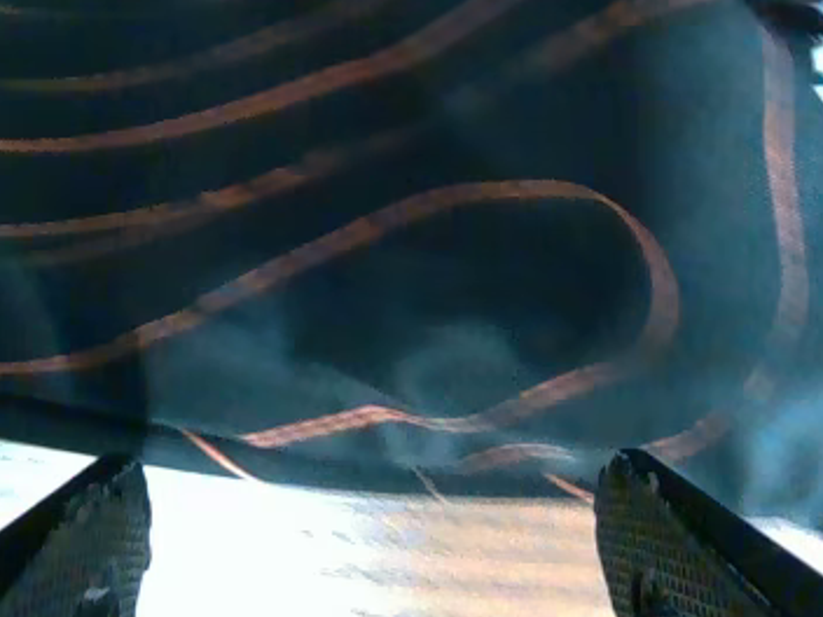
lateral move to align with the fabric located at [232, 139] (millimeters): left: 18
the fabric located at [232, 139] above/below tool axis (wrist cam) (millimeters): up: 37
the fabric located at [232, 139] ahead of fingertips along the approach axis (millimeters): 27
